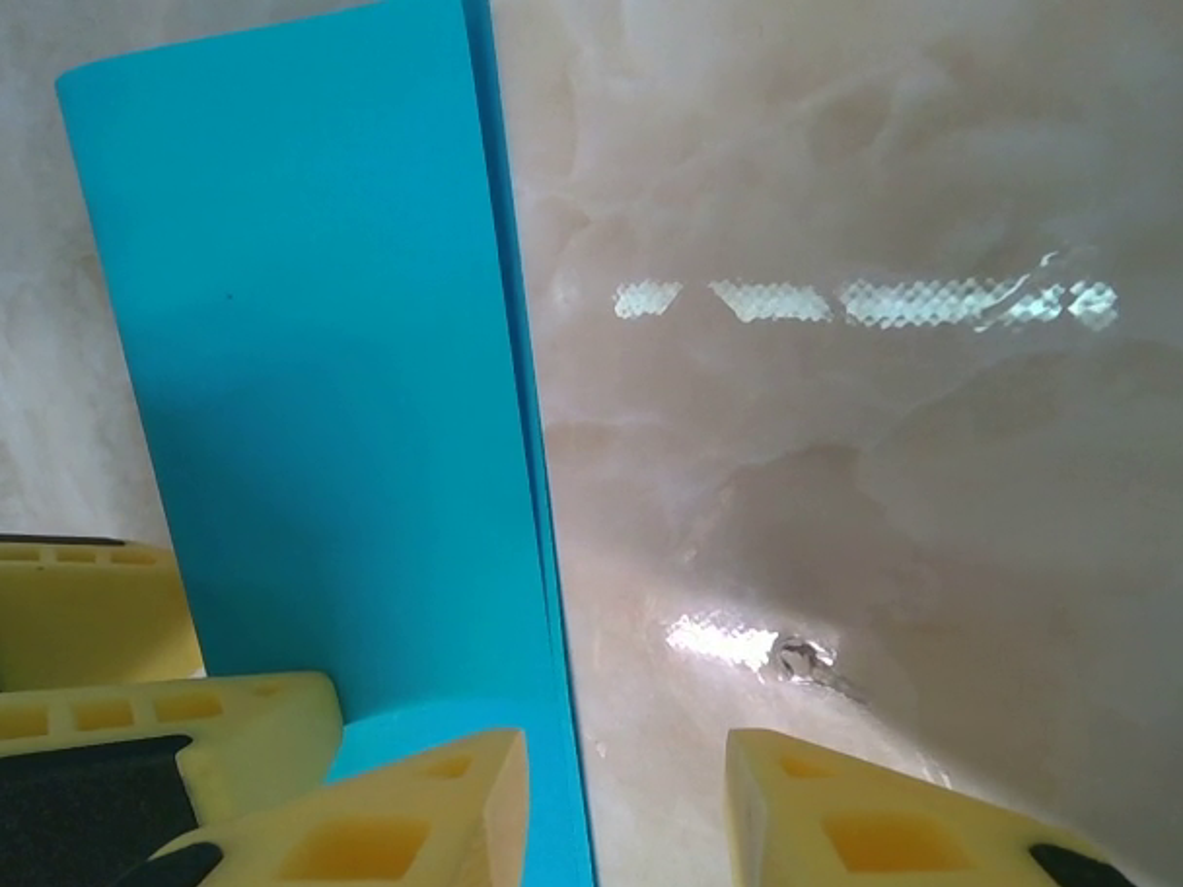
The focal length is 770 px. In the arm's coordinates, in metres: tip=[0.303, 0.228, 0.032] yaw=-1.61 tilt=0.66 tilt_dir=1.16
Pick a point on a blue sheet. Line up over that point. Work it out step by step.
Blue sheet: pixel (300, 222)
Spot straight below the gripper: (724, 683)
Gap right in the picture ≈ -0.072 m
Gap up in the picture ≈ 0.068 m
Picture right, in the arm's axes = (cos(yaw), sin(yaw)) = (cos(-1.61), sin(-1.61)) = (-0.039, -0.999)
Picture up, in the arm's axes = (-sin(yaw), cos(yaw)) = (0.999, -0.039)
Move = gap right × picture right + gap up × picture up = -0.072 × (-0.039, -0.999) + 0.068 × (0.999, -0.039) = (0.071, 0.069) m
Target = tip + move = (0.303, 0.228) + (0.071, 0.069) = (0.374, 0.297) m
Length of the move = √(0.071² + 0.069²) = 0.099 m
Lined up to begin with (within 0.02 m)? 0.099 ≥ 0.02, so no
